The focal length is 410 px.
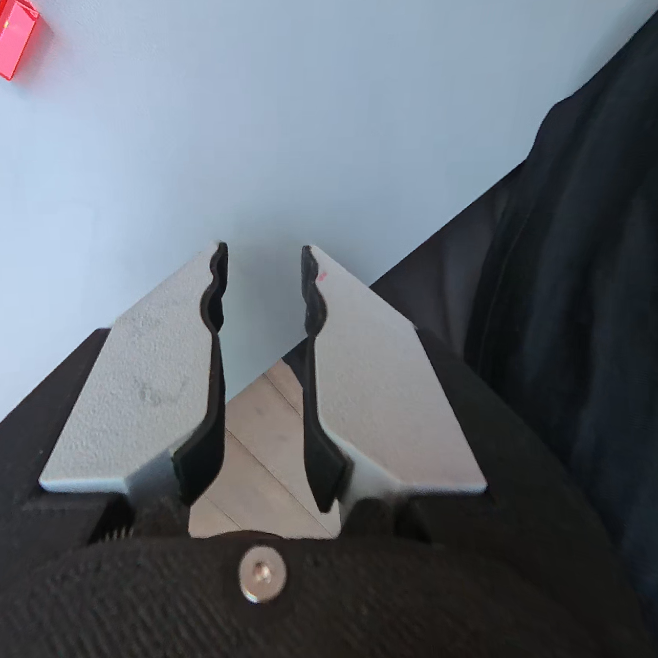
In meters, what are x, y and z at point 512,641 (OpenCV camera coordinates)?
(0.019, 0.033, 0.052)

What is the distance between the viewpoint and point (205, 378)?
0.08m

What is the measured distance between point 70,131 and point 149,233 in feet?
0.14

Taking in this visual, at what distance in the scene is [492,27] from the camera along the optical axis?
173 millimetres

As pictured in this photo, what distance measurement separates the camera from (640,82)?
0.17 meters

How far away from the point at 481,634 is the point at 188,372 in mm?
59

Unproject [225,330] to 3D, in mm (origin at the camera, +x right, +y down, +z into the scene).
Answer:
(-46, 0, 172)

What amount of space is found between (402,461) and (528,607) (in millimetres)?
22

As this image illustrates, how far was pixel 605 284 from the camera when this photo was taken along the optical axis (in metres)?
0.16

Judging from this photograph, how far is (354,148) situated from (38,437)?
151 millimetres

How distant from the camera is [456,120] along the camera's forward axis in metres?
0.18

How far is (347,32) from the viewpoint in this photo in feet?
0.49

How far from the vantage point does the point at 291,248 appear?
171 mm

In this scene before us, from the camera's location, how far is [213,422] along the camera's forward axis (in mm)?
73

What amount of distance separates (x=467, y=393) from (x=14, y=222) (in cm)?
15.2

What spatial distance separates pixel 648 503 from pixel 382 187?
136 mm

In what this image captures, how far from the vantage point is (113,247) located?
0.471 feet

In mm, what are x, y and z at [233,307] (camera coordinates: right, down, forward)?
(-42, -10, 170)
